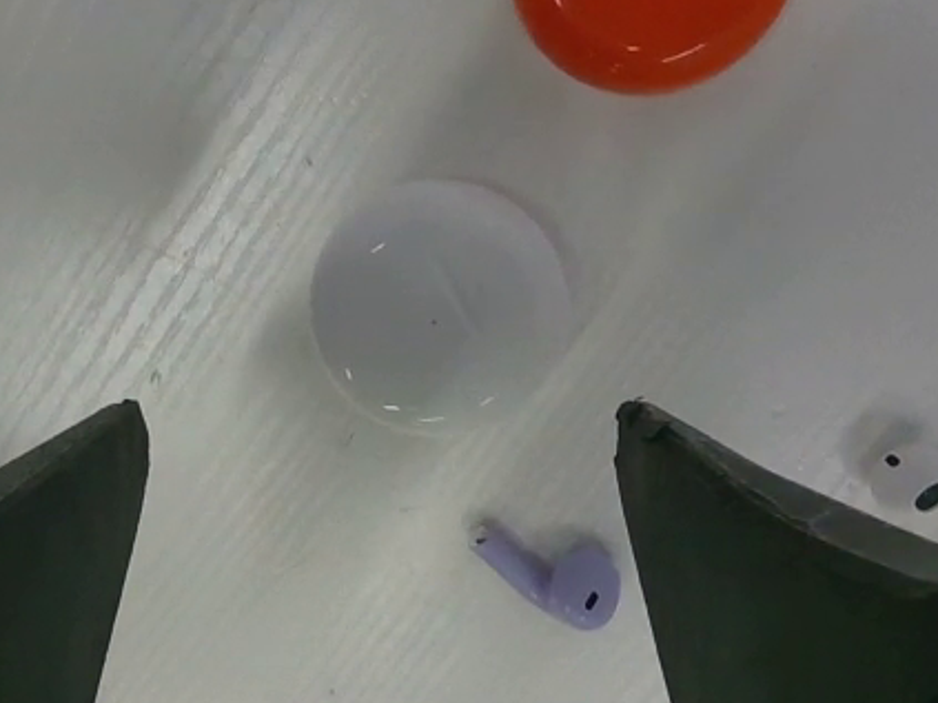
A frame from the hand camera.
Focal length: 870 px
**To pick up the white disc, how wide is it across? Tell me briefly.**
To fit around the white disc, the fingers should spread 5.3 cm.

